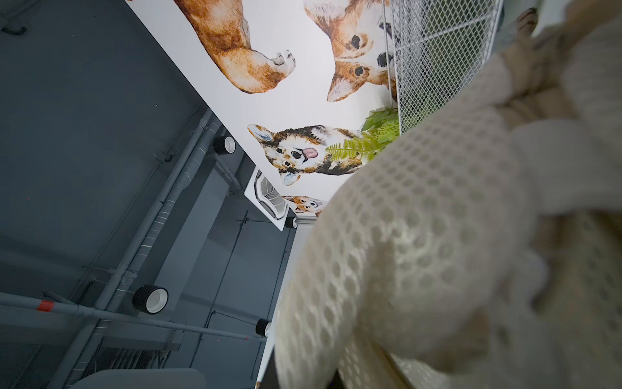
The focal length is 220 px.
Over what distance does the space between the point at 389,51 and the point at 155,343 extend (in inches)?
98.50

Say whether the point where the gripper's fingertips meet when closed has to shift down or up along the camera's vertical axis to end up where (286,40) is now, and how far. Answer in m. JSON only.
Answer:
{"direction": "up", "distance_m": 0.346}

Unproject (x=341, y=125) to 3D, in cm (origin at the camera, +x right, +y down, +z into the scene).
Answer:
(10.5, -17.6, 57.1)

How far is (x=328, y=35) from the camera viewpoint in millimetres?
412

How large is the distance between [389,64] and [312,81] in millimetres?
165

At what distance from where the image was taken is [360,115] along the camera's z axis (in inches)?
20.95

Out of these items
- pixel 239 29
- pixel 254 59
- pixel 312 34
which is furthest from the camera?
pixel 254 59

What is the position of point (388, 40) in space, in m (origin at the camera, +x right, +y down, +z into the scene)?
(0.156, -0.263, 0.392)

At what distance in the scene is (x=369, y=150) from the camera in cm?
40.7

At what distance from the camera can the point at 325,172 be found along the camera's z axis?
0.76 m

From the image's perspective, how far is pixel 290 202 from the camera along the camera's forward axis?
3.287 feet

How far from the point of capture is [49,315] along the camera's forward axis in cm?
128.6

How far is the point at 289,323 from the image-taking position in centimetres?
6.2

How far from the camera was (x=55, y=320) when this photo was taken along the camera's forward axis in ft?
4.29

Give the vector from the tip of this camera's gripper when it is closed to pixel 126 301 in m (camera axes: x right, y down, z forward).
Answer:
(-1.369, 0.710, 1.599)

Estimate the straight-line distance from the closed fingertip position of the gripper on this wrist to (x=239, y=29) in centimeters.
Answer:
52.5

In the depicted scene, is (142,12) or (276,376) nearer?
(276,376)

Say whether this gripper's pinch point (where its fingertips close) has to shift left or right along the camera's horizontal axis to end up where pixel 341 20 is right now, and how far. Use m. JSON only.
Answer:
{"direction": "right", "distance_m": 0.071}

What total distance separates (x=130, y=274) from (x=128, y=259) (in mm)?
107

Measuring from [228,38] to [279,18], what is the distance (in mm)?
126

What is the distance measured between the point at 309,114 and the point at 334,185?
0.985ft

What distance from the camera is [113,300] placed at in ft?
5.11

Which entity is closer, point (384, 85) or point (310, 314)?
point (310, 314)

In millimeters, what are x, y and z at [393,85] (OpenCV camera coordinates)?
(190, -217, 450)

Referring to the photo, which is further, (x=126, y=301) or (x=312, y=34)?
(x=126, y=301)

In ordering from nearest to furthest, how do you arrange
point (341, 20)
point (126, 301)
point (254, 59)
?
point (341, 20), point (254, 59), point (126, 301)

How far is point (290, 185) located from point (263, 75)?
436mm
